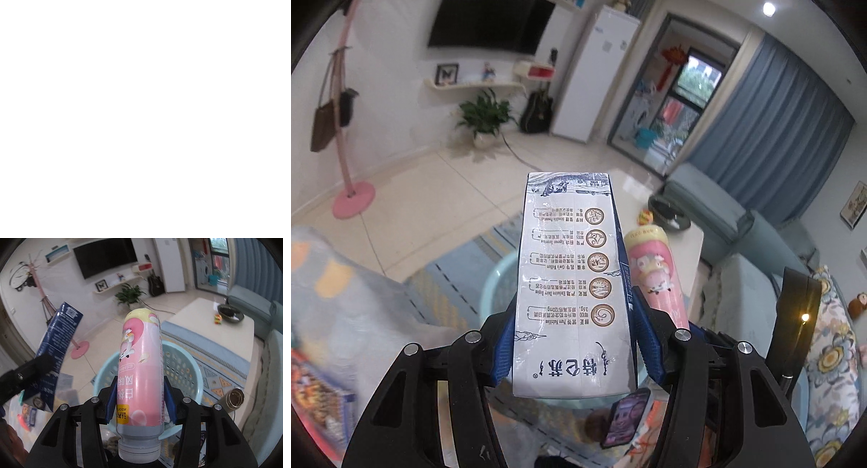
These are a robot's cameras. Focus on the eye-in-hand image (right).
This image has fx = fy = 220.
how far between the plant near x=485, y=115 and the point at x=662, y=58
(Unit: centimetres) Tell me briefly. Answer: approx 324.1 cm
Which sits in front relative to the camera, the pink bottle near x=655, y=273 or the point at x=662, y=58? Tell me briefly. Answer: The pink bottle near x=655, y=273 is nearer the lens.
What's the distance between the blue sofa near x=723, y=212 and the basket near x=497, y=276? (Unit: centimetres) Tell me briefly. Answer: They're about 170.1 cm apart.
